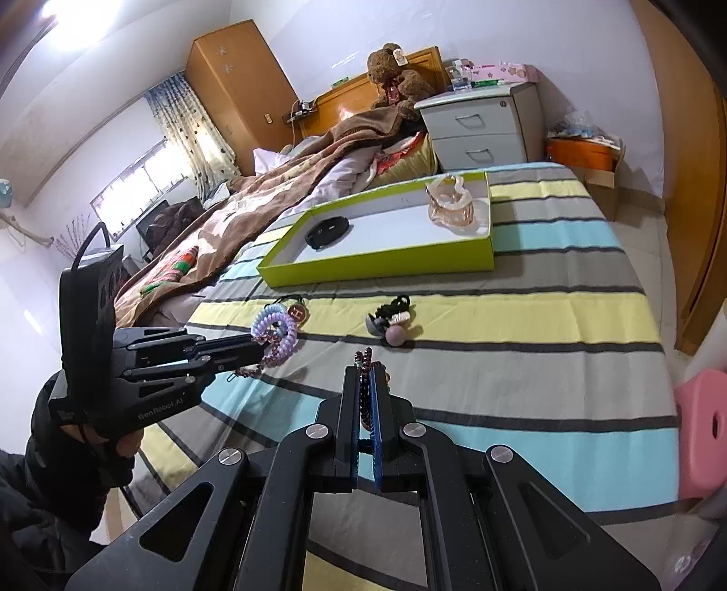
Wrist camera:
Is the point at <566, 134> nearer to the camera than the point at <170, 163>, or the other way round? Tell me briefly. The point at <566, 134> is in front.
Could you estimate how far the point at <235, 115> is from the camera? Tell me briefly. Roughly 176.1 centimetres.
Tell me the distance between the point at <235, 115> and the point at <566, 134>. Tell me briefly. It's about 232.5 centimetres.
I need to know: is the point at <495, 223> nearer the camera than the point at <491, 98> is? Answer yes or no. yes
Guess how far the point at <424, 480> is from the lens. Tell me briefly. Around 6.5 centimetres.
